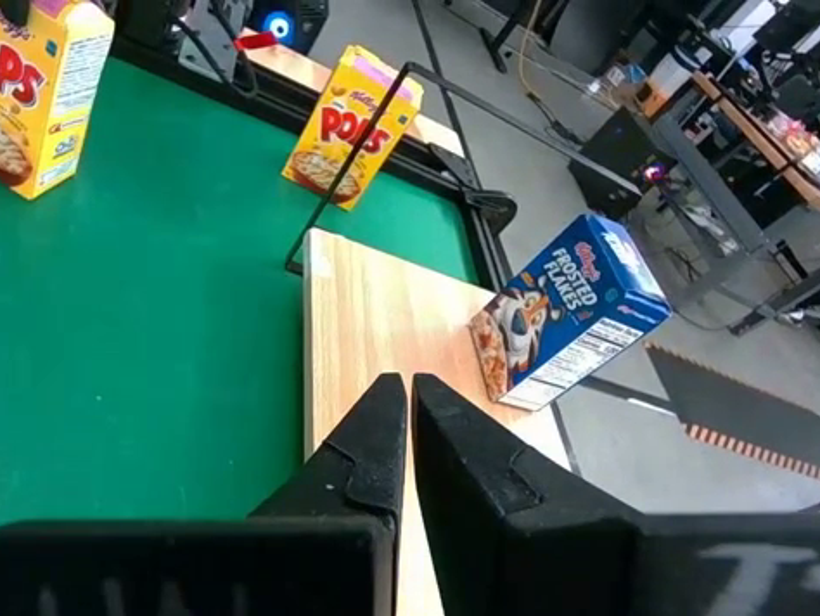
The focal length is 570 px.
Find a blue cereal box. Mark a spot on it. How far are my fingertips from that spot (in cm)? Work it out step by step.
Where the fingertips would meet: at (421, 408), depth: about 10.9 cm
Blue cereal box: at (582, 303), depth: about 34.2 cm
Forward = object depth - fingertip depth = 34.2 - 10.9 = 23.3 cm
Right of the fingertips: about 12.0 cm
Down from the fingertips: about -2.4 cm
Total distance = sqrt(forward^2 + right^2 + down^2) = sqrt(23.3^2 + 12.0^2 + (-2.4)^2) = 26.3 cm
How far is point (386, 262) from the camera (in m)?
0.432
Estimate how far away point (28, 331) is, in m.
0.302
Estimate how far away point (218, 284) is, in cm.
39.3
